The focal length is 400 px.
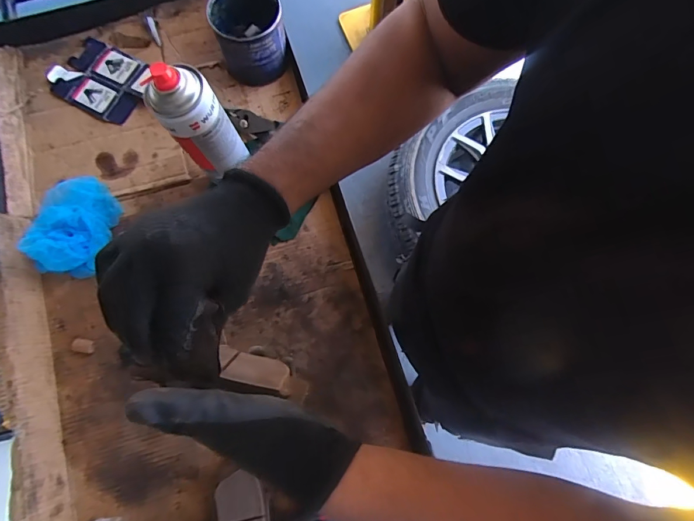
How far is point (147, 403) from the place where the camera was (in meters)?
0.245

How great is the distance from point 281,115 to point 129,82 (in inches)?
9.41

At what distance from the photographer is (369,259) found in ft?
4.519

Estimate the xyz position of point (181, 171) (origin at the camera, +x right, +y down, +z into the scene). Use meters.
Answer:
(-0.245, -0.132, 0.598)

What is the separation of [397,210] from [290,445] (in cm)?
100.2

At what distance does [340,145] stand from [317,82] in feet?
5.224

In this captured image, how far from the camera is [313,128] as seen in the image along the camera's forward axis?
32.5 centimetres

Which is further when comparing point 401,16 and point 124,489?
point 124,489

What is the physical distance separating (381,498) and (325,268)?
1.153 feet

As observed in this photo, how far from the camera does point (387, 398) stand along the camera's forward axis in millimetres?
524

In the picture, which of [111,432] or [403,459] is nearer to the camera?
[403,459]

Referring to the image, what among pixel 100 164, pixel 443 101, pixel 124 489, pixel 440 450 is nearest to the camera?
pixel 443 101

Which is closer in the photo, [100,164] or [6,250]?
[6,250]

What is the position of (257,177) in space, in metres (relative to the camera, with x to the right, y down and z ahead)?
(-0.069, -0.064, 0.315)

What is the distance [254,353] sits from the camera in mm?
365

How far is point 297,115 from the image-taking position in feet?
1.112

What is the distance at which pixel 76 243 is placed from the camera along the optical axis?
527 millimetres

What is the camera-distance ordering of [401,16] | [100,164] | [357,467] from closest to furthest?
1. [357,467]
2. [401,16]
3. [100,164]

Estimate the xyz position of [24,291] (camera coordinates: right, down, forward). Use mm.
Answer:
(-424, 40, 532)

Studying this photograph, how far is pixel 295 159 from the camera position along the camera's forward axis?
318 millimetres

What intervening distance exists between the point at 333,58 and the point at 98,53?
1.287 meters

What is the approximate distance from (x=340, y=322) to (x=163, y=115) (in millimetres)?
322

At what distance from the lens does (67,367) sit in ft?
1.740
